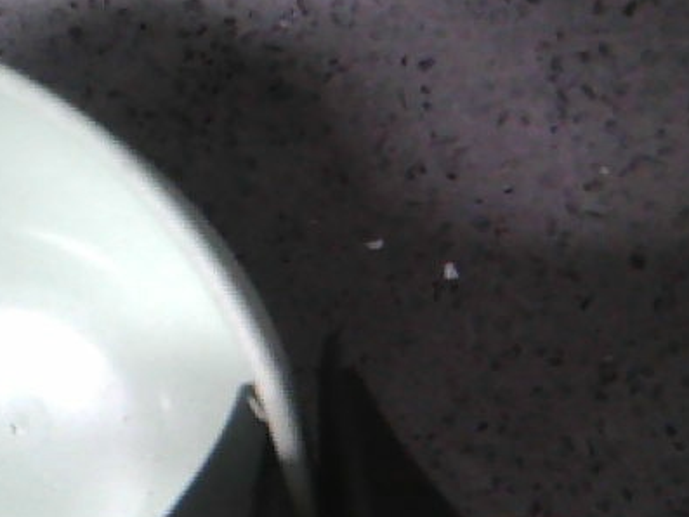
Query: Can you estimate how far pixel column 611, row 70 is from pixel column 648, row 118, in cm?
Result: 1 cm
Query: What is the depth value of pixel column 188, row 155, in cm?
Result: 16 cm
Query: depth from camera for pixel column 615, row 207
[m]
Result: 0.15 m
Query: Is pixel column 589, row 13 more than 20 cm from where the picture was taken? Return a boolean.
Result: false
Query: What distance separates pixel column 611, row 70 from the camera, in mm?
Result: 146 mm
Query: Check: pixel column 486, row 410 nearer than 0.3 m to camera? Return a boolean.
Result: true
